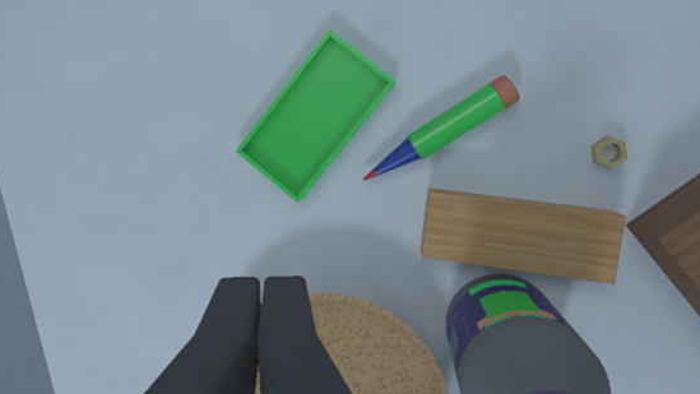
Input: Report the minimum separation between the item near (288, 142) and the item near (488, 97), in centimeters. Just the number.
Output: 2.1
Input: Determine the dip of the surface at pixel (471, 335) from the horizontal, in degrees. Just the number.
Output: 90
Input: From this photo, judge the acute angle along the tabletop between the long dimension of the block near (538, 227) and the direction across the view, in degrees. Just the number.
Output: 7
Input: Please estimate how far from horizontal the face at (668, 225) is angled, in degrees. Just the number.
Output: 89
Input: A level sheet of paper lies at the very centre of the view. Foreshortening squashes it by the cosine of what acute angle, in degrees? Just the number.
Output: 8
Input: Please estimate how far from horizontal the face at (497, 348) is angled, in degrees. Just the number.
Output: 54
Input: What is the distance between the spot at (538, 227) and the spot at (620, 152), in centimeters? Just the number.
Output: 6.4
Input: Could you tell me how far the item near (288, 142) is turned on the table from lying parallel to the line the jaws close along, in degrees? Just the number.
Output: 50
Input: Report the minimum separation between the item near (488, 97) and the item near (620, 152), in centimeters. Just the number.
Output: 5.0
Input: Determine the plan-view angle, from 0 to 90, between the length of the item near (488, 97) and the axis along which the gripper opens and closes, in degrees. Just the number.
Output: 32
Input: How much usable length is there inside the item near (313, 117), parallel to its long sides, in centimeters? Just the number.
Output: 8.8
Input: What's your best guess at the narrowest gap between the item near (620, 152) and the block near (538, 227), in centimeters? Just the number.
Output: 2.4
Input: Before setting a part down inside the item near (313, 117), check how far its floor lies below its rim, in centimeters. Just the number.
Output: 0.8
